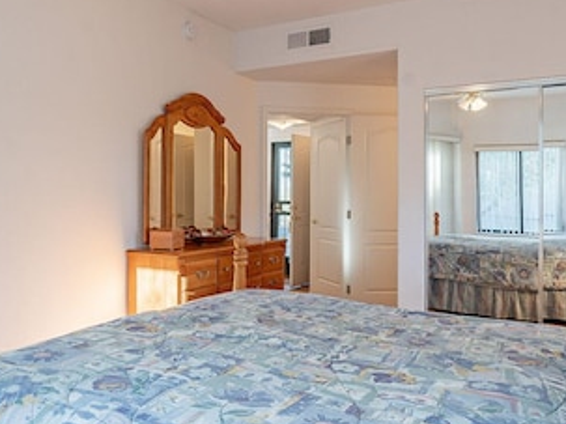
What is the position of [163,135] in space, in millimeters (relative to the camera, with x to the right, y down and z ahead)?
(-909, -582, 4125)

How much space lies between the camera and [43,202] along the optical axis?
320cm

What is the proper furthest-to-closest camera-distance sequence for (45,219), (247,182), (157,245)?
(247,182) → (157,245) → (45,219)

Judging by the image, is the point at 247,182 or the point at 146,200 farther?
the point at 247,182

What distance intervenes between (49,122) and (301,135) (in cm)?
383

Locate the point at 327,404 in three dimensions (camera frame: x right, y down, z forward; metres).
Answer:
(0.09, 0.41, 1.23)

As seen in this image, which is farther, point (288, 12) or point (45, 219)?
point (288, 12)

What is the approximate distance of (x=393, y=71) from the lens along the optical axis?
5015 millimetres

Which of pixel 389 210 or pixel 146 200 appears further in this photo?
pixel 389 210

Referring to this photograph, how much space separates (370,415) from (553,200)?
328cm

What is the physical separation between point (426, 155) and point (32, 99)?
2.77m

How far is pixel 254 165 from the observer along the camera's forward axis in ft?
17.2

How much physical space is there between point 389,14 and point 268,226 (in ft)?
7.12

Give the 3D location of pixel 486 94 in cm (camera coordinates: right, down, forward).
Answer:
(144, -85, 409)

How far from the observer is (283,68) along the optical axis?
16.0 feet

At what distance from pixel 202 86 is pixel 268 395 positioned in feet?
12.1

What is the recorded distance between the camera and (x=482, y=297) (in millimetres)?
4226

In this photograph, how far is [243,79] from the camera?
514 cm

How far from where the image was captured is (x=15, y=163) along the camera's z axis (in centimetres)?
300

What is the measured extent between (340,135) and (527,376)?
446 cm

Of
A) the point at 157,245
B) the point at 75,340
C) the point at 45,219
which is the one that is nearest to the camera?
the point at 75,340

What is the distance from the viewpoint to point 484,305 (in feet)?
13.8

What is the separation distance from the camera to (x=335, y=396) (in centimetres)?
127
